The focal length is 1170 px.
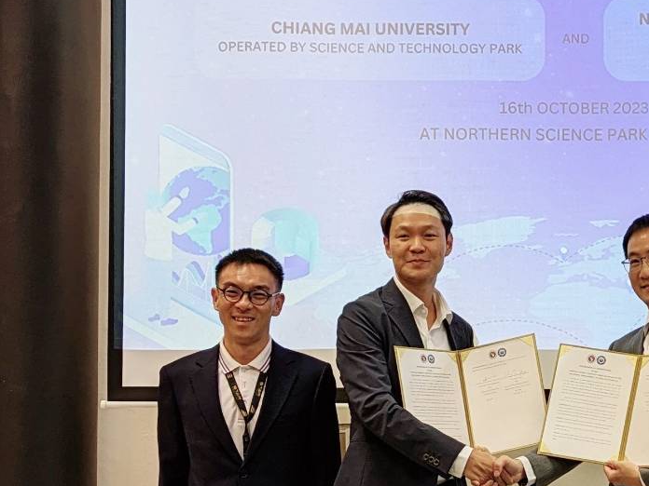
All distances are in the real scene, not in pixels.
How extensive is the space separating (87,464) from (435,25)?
2.17 metres

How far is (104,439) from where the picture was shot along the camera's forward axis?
4.86 m

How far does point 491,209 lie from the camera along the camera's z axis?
12.6 ft

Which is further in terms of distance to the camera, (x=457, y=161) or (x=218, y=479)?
(x=457, y=161)

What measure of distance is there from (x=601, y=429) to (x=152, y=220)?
5.80 feet

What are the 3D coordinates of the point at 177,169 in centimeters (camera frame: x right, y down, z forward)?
(-48, -24, 399)

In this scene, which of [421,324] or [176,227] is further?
[176,227]

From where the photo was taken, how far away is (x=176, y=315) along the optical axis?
3.99 m

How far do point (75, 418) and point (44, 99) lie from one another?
1210 mm

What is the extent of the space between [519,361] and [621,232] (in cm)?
94

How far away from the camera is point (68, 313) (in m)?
4.61

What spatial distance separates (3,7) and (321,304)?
5.52 ft

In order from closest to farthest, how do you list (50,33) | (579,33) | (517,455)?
(517,455)
(579,33)
(50,33)

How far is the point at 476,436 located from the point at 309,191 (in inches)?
48.8

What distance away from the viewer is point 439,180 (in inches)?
152

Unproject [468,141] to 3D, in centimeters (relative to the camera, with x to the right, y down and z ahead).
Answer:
(48, -34, 386)

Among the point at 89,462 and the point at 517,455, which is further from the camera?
the point at 89,462

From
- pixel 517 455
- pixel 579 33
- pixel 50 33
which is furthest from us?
pixel 50 33

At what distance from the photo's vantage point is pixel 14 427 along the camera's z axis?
4528mm

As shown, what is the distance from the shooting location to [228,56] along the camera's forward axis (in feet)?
13.0

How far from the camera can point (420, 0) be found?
12.8 feet

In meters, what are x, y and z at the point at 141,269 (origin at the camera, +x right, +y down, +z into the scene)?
(-0.60, 0.09, 4.00)

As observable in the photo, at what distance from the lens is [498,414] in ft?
9.90
